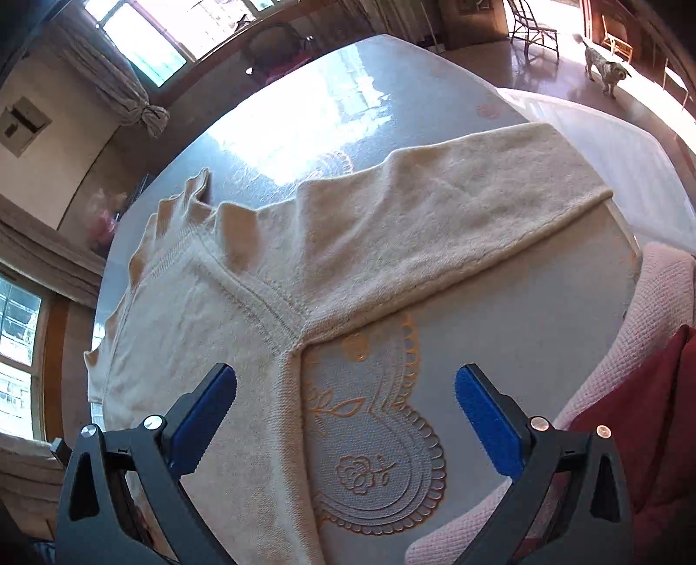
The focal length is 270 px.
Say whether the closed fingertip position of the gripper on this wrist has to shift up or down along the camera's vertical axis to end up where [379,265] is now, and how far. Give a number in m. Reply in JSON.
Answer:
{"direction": "up", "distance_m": 0.055}

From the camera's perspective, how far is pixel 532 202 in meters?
0.156

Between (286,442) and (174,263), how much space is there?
286 millimetres

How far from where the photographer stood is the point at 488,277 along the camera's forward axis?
0.524 ft

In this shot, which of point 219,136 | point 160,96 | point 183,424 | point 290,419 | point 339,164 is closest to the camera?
point 183,424

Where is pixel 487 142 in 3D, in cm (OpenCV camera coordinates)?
(13.0, -13.3, 18.8)

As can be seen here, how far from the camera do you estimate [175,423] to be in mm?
63

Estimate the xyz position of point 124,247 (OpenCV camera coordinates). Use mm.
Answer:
(-576, -114, 520)

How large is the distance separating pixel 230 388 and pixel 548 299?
0.190 m

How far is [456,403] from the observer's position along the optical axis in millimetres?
143

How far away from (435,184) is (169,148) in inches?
114.86

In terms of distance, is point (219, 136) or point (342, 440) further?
point (219, 136)

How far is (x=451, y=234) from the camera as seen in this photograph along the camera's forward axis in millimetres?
175

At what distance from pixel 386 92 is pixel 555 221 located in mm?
284

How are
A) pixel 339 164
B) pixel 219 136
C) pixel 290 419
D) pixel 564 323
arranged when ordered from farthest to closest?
pixel 219 136 → pixel 339 164 → pixel 290 419 → pixel 564 323

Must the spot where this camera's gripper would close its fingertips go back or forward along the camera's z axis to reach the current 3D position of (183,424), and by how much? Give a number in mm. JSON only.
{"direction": "back", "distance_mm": 66}

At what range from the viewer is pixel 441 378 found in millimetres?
151

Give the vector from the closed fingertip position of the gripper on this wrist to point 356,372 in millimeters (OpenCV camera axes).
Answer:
(8, 18, 43)

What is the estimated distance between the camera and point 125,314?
0.353 m

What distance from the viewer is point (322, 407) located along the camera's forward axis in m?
0.174

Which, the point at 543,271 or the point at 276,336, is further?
the point at 276,336

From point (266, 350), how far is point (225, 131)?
0.512 meters

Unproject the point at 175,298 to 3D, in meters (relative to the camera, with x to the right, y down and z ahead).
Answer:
(-0.211, 0.010, 0.289)

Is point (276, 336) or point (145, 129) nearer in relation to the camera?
point (276, 336)

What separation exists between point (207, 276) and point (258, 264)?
7.8 centimetres

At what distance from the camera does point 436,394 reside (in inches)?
5.86

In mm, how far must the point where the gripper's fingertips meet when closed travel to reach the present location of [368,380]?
46
